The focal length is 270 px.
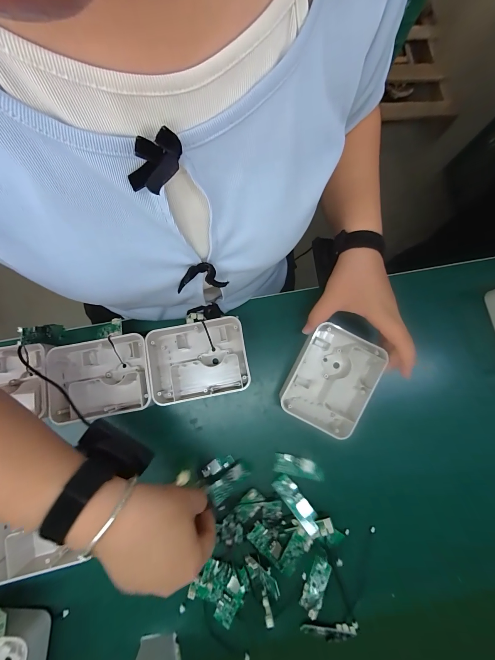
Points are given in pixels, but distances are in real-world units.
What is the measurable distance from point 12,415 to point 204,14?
30.9 centimetres

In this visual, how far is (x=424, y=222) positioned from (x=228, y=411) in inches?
54.35

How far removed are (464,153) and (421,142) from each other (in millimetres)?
191

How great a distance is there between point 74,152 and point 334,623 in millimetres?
549

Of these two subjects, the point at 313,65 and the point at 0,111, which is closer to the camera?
the point at 0,111

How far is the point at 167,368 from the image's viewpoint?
0.38 metres

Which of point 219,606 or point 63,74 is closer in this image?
point 63,74

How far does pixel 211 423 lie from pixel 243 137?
0.33 meters

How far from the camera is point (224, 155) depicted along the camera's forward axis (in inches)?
7.50

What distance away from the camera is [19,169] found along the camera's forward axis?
0.16 metres

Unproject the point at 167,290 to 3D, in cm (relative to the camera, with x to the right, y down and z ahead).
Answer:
(-8.2, -4.1, 27.3)

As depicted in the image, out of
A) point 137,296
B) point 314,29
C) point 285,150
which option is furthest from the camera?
point 137,296

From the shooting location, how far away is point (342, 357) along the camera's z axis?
0.37 metres

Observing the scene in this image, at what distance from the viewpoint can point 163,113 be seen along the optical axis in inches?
6.20

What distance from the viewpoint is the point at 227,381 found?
37.3 cm

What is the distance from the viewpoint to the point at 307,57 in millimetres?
167

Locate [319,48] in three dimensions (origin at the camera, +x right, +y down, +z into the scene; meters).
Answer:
(0.046, -0.178, 0.168)

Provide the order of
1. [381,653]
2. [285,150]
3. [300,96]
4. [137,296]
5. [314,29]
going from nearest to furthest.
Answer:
1. [314,29]
2. [300,96]
3. [285,150]
4. [137,296]
5. [381,653]

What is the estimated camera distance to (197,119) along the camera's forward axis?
169mm

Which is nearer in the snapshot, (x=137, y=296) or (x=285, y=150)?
(x=285, y=150)

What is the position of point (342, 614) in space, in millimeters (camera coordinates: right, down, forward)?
(121, 360, 337)

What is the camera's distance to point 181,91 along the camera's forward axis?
15.3 cm

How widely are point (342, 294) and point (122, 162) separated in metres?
0.26
